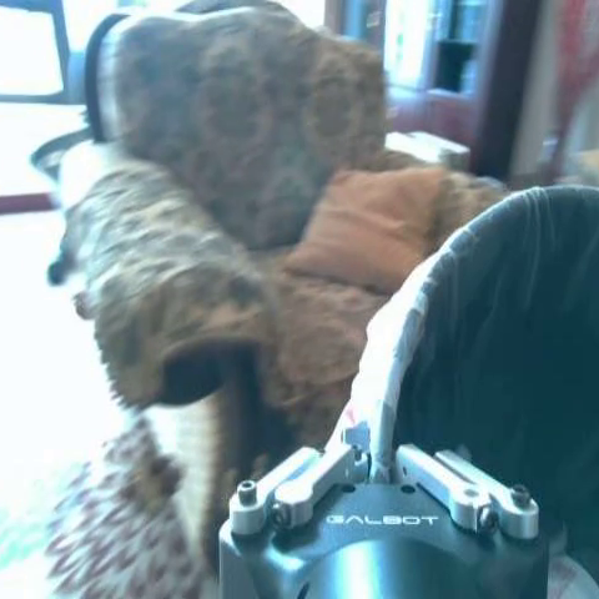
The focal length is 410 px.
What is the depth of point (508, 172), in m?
2.631
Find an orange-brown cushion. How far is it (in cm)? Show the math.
Pixel: (370, 230)
Opposite edges: (316, 208), (429, 234)
Span in the image = √((429 - 316)² + (234 - 208)²) = 116 px
Actual span ≈ 37.2 cm
Distance = focal length × actual span / span in the image = 410 × 37.2 / 116 = 131.5 cm
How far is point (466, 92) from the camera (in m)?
2.390
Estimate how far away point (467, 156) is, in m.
2.233
